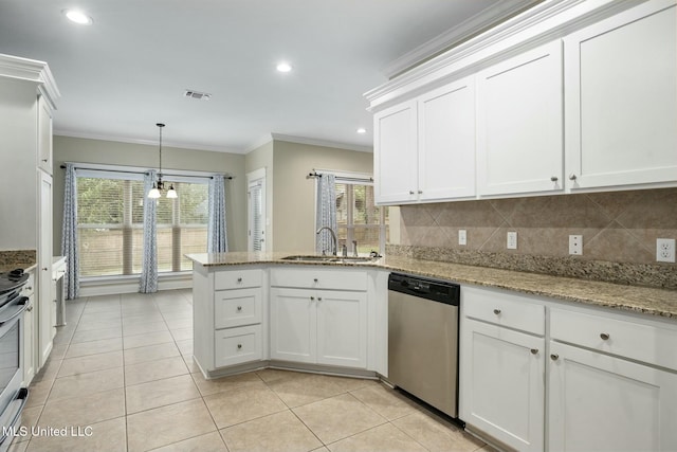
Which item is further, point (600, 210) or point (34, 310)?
point (34, 310)

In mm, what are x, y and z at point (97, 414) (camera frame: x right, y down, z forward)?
(-1515, 1185, 2334)

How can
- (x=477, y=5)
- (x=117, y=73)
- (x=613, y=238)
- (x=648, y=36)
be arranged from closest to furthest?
1. (x=648, y=36)
2. (x=613, y=238)
3. (x=477, y=5)
4. (x=117, y=73)

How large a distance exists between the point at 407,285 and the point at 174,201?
5.48 m

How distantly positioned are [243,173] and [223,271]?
14.9 feet

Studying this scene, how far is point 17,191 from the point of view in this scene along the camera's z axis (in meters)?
2.72

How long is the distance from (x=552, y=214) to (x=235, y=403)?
2.38 m

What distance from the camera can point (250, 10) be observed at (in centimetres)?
251

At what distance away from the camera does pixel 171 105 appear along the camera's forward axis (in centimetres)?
445

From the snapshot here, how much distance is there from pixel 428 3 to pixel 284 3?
95 cm

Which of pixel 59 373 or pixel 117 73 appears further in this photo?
pixel 117 73

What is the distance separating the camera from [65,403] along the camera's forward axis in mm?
2459

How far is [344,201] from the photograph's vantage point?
21.8 feet

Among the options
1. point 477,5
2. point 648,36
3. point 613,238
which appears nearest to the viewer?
point 648,36

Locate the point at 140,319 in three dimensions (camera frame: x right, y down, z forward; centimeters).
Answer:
(-247, 116, 462)

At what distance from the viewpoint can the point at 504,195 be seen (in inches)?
88.7

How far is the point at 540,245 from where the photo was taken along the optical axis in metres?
2.36

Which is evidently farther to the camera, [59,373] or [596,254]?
[59,373]

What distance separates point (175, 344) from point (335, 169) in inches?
151

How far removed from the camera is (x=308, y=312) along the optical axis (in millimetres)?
2910

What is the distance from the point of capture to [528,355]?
1.77m

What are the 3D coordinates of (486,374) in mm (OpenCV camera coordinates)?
(785, 788, 1973)

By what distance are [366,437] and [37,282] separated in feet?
8.86
